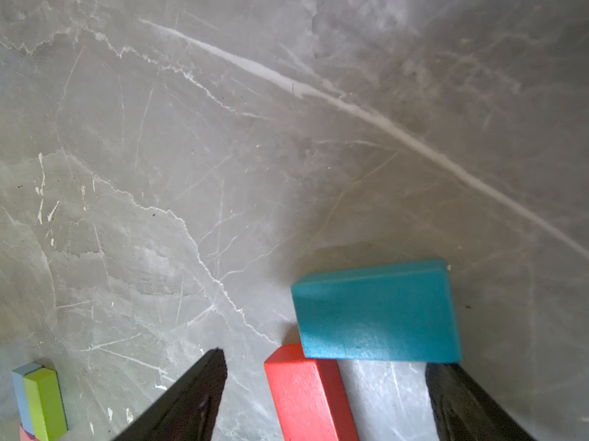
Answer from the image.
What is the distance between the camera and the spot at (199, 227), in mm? 151 millimetres
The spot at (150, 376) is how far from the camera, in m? 0.192 metres
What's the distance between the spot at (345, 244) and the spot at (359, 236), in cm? 0.7 centimetres
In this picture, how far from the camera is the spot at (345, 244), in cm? 10.7 centimetres
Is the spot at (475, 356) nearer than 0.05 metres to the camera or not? no
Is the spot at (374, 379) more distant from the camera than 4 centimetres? yes
